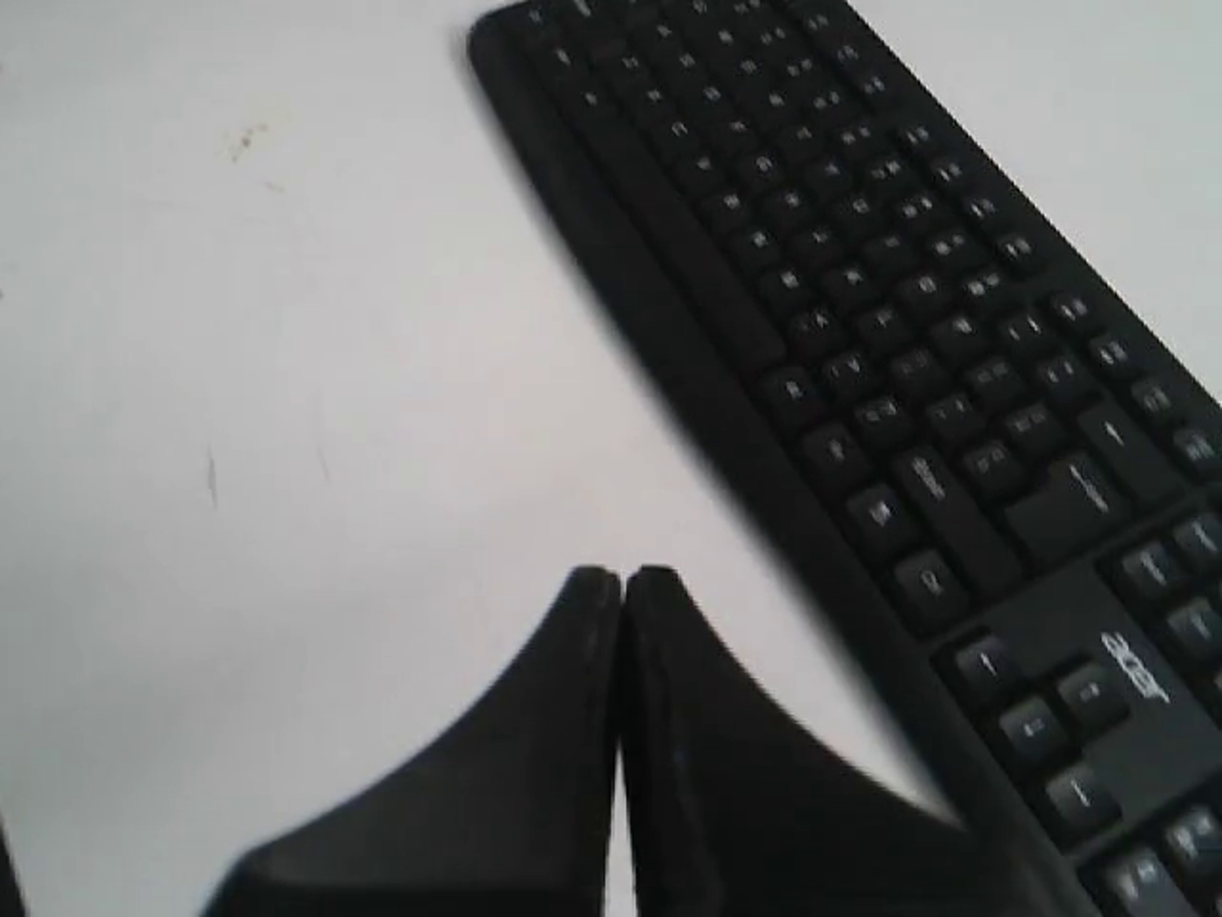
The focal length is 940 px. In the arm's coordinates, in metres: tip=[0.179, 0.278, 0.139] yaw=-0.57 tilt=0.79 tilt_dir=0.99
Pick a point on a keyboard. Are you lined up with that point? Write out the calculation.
Keyboard: at (978, 457)
Where the gripper would land if lowered vertically: (593, 775)
Error right in the image ≈ 0.110 m
Error up in the image ≈ 0.087 m
Image right, in the arm's axes = (cos(yaw), sin(yaw)) = (cos(-0.57), sin(-0.57)) = (0.842, -0.540)
Image up, in the arm's axes = (-sin(yaw), cos(yaw)) = (0.540, 0.842)
Move = error right × image right + error up × image up = 0.110 × (0.842, -0.540) + 0.087 × (0.540, 0.842) = (0.140, 0.014) m
Target = tip + move = (0.179, 0.278) + (0.140, 0.014) = (0.319, 0.292) m
Length of the move = √(0.140² + 0.014²) = 0.141 m
Lined up (within 0.02 m)? 0.141 ≥ 0.02, so no
